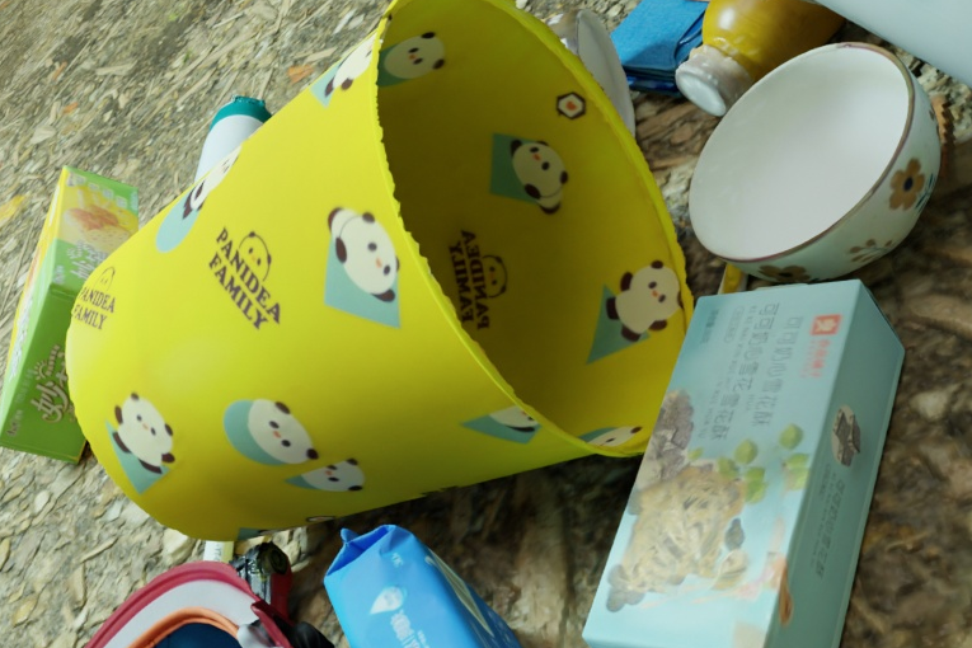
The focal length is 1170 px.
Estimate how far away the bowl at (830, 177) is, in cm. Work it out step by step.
Edge pixels: (696, 163), (941, 163)
Real size: about 11.2 cm
Size in pixels = 941 - 696 = 245 px
Distance = focal length * real size / size in pixels = 1170 * 11.2 / 245 = 53.5 cm
